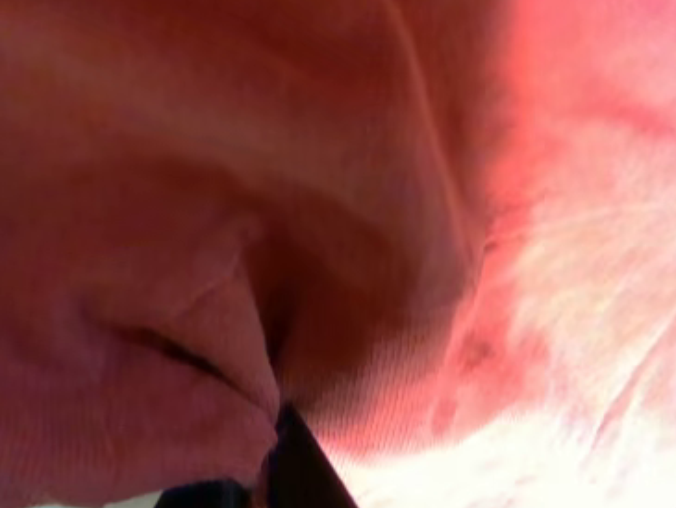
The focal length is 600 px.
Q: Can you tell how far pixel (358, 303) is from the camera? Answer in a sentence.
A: Along the camera's viewing axis, pixel (358, 303) is 0.109 metres out.
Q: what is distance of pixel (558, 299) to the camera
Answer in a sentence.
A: Along the camera's viewing axis, pixel (558, 299) is 0.134 metres out.
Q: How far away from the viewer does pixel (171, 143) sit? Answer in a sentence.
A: Pixel (171, 143) has a depth from the camera of 0.087 metres.
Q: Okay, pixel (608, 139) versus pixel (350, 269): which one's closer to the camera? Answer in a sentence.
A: Between pixel (350, 269) and pixel (608, 139), the nearer to the camera turns out to be pixel (350, 269).
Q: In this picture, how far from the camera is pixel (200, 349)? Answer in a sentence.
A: The depth of pixel (200, 349) is 0.098 metres.
